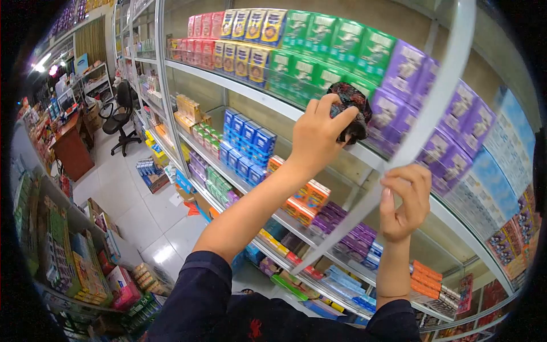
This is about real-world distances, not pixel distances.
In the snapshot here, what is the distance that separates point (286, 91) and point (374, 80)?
163 mm

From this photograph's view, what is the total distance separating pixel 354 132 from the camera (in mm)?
233

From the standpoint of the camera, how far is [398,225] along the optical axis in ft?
0.51

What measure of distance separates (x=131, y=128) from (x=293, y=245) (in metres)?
2.62

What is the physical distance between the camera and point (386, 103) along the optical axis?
7.98 inches

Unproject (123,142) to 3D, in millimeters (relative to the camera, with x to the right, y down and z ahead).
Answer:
(-2243, -437, 1748)

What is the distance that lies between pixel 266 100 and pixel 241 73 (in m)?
0.09

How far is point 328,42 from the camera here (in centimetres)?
21.7

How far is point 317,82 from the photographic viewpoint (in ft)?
0.84

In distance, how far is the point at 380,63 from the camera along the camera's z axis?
0.18 metres

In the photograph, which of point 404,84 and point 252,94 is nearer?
point 404,84

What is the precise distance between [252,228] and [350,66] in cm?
29.5

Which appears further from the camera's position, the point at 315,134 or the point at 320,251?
the point at 320,251

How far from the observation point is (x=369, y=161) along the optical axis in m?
0.26

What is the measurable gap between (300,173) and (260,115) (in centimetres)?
69.1

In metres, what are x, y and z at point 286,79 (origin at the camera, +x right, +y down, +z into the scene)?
(0.013, -0.170, 0.287)

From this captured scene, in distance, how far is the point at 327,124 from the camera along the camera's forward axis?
0.21 m

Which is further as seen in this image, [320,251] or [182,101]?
[182,101]

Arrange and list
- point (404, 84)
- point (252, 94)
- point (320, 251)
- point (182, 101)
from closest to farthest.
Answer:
point (404, 84) → point (252, 94) → point (320, 251) → point (182, 101)

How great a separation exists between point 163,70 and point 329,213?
2.835 ft

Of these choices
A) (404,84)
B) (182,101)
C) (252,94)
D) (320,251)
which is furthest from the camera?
(182,101)

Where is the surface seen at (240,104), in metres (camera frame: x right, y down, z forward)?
(-0.213, -0.378, 0.902)

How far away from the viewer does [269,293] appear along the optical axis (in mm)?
1043
